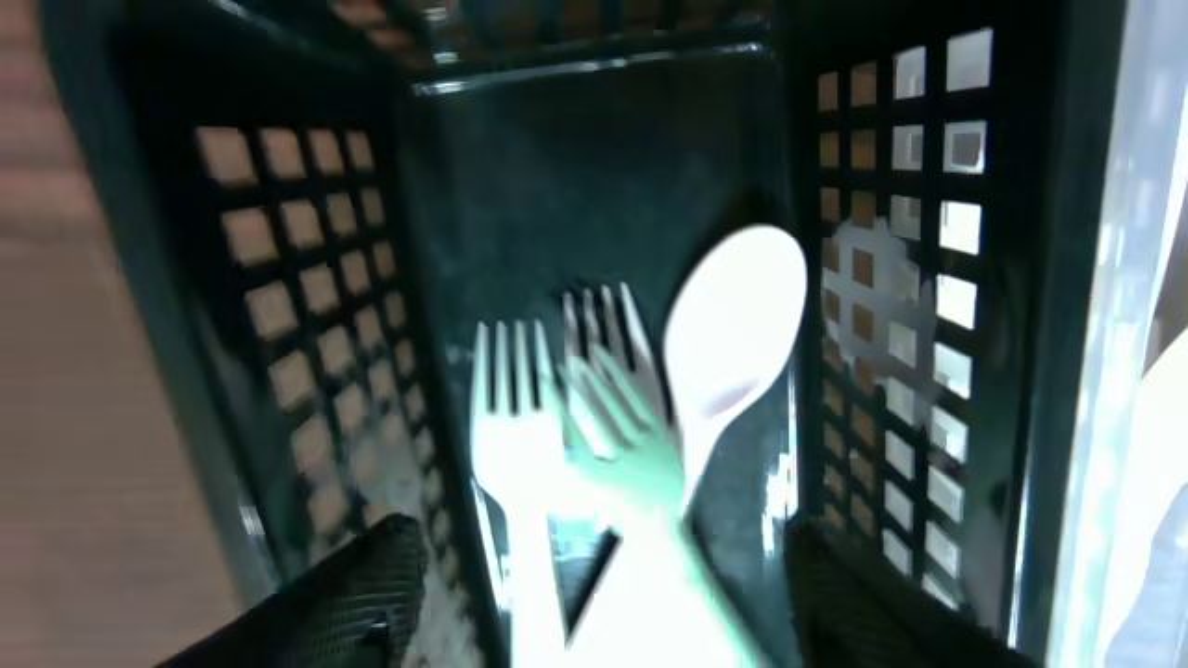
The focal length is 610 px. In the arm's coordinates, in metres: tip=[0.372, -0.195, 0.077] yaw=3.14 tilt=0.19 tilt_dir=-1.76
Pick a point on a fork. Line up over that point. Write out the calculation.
Fork: pixel (516, 448)
Going straight down, the gripper lands at: (586, 389)
Gap right in the picture ~ -0.020 m
Gap up in the picture ~ -0.017 m
Picture right, in the arm's axes = (cos(yaw), sin(yaw)) = (cos(3.14), sin(3.14)) = (-1.000, 0.002)
Picture up, in the arm's axes = (-sin(yaw), cos(yaw)) = (-0.002, -1.000)
Move = gap right * picture right + gap up * picture up = -0.020 * (-1.000, 0.002) + (-0.017) * (-0.002, -1.000) = (0.020, 0.017) m
New position = tip + move = (0.372, -0.195) + (0.020, 0.017) = (0.392, -0.178) m
Distance to move = sqrt(0.020**2 + 0.017**2) = 0.026 m
Lined up to begin with (within 0.02 m)? 0.026 >= 0.02, so no
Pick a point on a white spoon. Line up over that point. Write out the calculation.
White spoon: pixel (732, 331)
Going straight down, the gripper lands at: (586, 389)
Gap right in the picture ~ 0.039 m
Gap up in the picture ~ 0.016 m
Picture right, in the arm's axes = (cos(yaw), sin(yaw)) = (cos(3.14), sin(3.14)) = (-1.000, 0.002)
Picture up, in the arm's axes = (-sin(yaw), cos(yaw)) = (-0.002, -1.000)
Move = gap right * picture right + gap up * picture up = 0.039 * (-1.000, 0.002) + 0.016 * (-0.002, -1.000) = (-0.039, -0.016) m
New position = tip + move = (0.372, -0.195) + (-0.039, -0.016) = (0.333, -0.211) m
Distance to move = sqrt((-0.039)**2 + (-0.016)**2) = 0.042 m
Lined up to begin with (within 0.02 m)? 0.042 >= 0.02, so no
